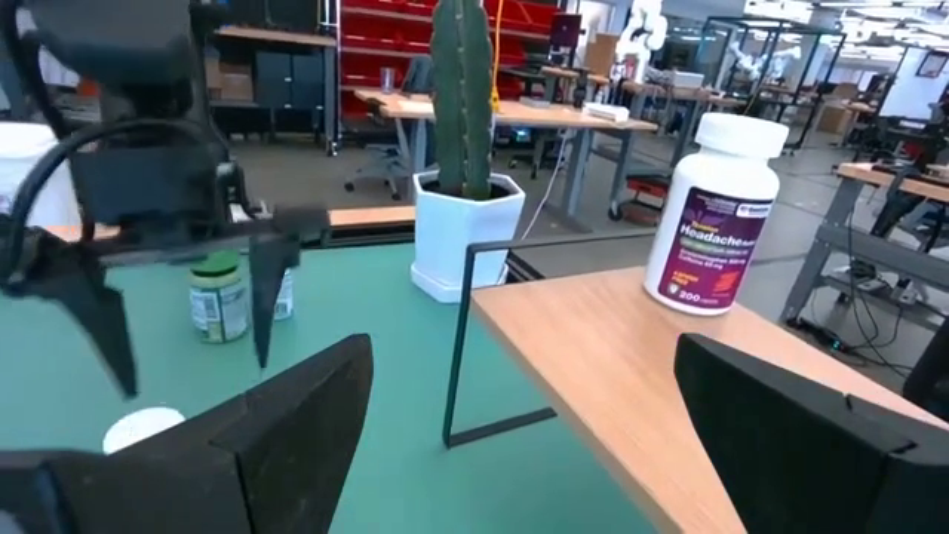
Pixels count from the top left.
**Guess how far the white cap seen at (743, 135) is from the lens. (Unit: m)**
0.288 meters.

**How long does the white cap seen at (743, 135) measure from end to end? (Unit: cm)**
5.0 centimeters.

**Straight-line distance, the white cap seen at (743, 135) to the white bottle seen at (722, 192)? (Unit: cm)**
3.5 centimeters.

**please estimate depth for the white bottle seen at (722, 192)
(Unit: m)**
0.295 meters.

